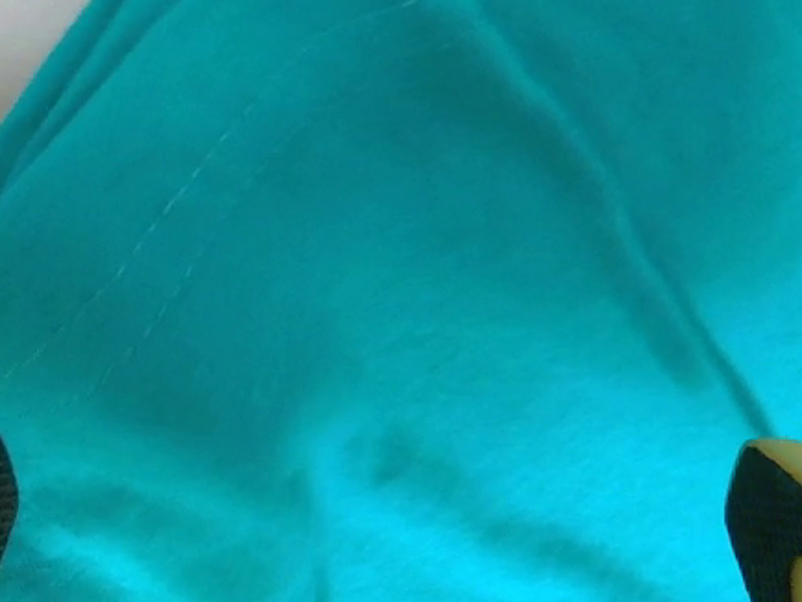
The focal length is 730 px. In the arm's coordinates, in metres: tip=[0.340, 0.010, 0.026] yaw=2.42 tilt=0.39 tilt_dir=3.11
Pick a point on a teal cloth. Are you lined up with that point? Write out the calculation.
Teal cloth: pixel (392, 257)
Going straight down, the gripper lands at: (337, 418)
Offset right in the image ≈ 0.009 m
Offset up in the image ≈ 0.024 m
Image right, in the arm's axes = (cos(yaw), sin(yaw)) = (cos(2.42), sin(2.42)) = (-0.751, 0.661)
Image up, in the arm's axes = (-sin(yaw), cos(yaw)) = (-0.661, -0.751)
Move = offset right × image right + offset up × image up = 0.009 × (-0.751, 0.661) + 0.024 × (-0.661, -0.751) = (-0.023, -0.012) m
New position = tip + move = (0.340, 0.010) + (-0.023, -0.012) = (0.317, -0.002) m
Length of the move = √((-0.023)² + (-0.012)²) = 0.026 m
Lined up (within 0.02 m)? 0.026 ≥ 0.02, so no
